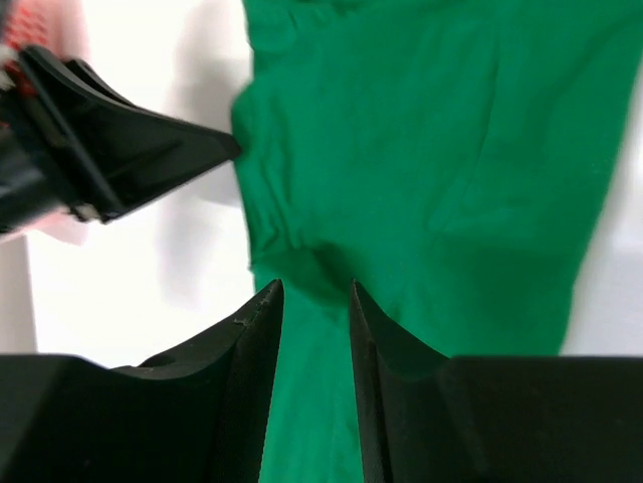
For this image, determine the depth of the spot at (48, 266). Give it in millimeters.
533 mm.

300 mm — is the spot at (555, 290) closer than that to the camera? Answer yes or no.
Yes.

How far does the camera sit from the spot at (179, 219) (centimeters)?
34.2 cm.

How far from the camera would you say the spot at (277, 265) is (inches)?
10.5 in.

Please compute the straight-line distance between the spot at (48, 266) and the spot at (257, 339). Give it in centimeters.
56.1 cm.

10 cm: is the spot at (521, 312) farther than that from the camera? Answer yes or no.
Yes.

